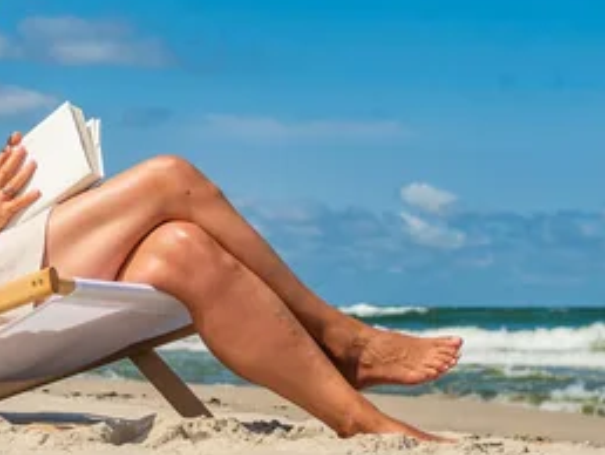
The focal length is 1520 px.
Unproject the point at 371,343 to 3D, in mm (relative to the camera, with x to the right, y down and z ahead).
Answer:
(201, 341, 4513)

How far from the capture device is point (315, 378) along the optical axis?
419 centimetres

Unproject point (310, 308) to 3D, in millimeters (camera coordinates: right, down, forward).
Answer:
(22, 233, 4405)

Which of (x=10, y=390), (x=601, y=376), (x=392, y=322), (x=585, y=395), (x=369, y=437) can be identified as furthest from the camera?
(x=392, y=322)

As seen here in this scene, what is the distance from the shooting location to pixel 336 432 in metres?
4.27

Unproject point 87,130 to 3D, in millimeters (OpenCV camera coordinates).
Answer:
(-637, -289, 4484)

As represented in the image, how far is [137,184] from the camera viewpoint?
13.9 feet

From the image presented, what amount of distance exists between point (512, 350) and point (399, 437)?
18.5 metres

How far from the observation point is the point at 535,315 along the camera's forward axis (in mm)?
37779

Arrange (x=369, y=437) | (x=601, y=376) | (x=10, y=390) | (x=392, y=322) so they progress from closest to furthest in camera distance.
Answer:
(x=369, y=437) < (x=10, y=390) < (x=601, y=376) < (x=392, y=322)

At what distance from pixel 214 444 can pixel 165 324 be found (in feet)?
1.96

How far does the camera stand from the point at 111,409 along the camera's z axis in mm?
6400

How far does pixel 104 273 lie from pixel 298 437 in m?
0.71

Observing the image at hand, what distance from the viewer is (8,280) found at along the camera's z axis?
14.1 feet

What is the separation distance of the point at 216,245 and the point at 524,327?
25.3m

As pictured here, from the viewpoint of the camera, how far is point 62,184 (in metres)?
4.36

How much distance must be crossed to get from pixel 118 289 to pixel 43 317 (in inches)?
12.3

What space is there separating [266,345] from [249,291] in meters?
0.15

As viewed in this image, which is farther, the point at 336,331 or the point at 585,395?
the point at 585,395

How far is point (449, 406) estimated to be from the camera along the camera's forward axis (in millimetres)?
8520

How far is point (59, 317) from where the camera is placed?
14.1 feet

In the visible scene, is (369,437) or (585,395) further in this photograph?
(585,395)

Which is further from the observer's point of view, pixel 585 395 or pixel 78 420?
pixel 585 395
